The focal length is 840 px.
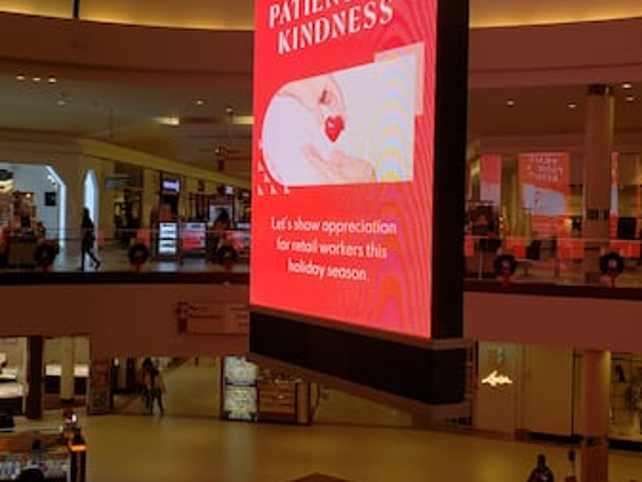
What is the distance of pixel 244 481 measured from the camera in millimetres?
16719

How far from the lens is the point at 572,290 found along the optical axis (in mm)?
15322

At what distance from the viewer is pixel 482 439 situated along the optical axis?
2150 cm

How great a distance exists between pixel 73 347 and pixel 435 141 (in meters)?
20.1

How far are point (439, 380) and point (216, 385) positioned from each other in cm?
2285

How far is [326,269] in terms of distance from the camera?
4316 millimetres

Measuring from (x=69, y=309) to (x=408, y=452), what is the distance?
862 cm

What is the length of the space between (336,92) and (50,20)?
1228 cm

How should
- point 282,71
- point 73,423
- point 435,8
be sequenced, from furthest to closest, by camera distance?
point 73,423, point 282,71, point 435,8

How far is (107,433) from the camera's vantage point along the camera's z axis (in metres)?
20.2

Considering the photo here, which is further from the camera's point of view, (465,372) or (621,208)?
(621,208)

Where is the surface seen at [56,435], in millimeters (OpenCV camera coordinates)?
(-4747, 3498, 14826)

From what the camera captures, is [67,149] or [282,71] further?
[67,149]

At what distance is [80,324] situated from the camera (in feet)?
50.4

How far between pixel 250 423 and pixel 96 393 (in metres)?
4.22

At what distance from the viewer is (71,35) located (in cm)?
1505

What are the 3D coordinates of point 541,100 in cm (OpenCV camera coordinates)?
(444, -287, 1769)

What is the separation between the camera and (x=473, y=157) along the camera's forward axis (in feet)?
81.9

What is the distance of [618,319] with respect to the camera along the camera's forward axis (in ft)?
49.2

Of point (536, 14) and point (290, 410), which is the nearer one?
point (536, 14)

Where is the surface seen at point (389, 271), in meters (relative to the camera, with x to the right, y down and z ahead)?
(0.30, 0.14, 3.89)

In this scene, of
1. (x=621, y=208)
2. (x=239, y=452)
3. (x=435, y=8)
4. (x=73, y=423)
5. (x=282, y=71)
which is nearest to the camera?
(x=435, y=8)

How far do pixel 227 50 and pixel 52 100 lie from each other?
4.79 metres
